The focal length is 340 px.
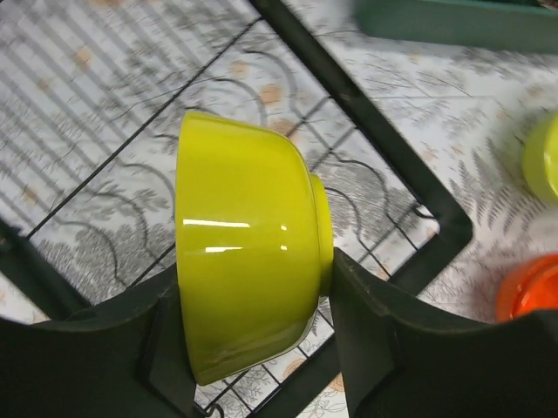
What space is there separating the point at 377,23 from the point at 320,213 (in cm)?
24.7

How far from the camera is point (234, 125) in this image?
0.129 meters

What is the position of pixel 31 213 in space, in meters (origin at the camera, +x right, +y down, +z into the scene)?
(-0.217, 0.001, 0.306)

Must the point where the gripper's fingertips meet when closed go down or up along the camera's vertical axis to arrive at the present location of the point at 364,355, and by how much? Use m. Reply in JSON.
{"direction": "down", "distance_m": 0.020}

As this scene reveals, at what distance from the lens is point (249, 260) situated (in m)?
0.105

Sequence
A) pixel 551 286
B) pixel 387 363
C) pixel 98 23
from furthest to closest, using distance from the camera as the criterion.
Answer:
pixel 551 286 → pixel 98 23 → pixel 387 363

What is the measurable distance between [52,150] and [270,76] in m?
0.209

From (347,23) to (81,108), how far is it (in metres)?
0.257

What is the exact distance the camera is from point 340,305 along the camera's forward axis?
119mm

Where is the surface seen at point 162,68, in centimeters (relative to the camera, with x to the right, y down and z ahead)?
(-9.9, -13.1, 30.8)

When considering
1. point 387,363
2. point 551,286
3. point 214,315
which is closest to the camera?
point 387,363

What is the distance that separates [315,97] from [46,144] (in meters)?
0.248

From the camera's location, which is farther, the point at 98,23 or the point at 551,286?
the point at 551,286

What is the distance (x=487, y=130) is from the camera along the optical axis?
0.340 m

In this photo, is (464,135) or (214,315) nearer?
(214,315)

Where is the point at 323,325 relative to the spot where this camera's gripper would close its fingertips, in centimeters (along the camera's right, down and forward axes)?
(5.2, 9.3, 18.7)

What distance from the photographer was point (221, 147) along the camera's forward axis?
11.6 cm

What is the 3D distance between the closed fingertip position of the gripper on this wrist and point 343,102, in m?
0.189

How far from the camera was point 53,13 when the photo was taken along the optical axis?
29.7 centimetres

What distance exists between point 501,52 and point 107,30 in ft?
1.237

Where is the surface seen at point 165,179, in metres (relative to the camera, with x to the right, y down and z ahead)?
(-0.098, -0.030, 0.315)

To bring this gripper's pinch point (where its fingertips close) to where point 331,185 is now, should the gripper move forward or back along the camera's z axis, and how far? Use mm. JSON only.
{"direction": "forward", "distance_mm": 180}

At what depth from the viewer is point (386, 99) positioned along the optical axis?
32.9cm

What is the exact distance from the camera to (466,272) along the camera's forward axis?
0.347 meters

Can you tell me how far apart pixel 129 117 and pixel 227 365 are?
262 mm

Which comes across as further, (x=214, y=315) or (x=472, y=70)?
(x=472, y=70)

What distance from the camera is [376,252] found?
0.337 m
